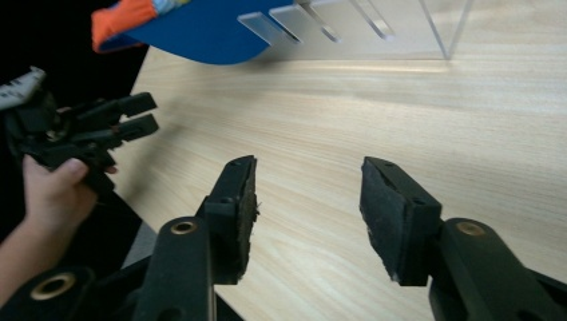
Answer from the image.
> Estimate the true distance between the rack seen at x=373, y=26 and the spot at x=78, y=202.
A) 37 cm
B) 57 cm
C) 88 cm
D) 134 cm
A)
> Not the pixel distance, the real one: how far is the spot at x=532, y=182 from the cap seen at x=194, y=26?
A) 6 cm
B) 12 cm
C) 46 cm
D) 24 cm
D)
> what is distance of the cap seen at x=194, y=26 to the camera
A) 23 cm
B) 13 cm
A)
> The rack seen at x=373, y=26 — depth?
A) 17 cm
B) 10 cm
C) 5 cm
A)
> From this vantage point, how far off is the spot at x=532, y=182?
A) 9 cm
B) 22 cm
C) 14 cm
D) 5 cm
C)
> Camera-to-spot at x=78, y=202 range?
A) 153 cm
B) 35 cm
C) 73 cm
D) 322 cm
B)
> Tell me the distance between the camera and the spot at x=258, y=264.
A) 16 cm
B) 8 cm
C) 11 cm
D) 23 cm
D)
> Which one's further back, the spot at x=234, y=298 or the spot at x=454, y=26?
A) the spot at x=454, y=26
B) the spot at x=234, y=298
B)
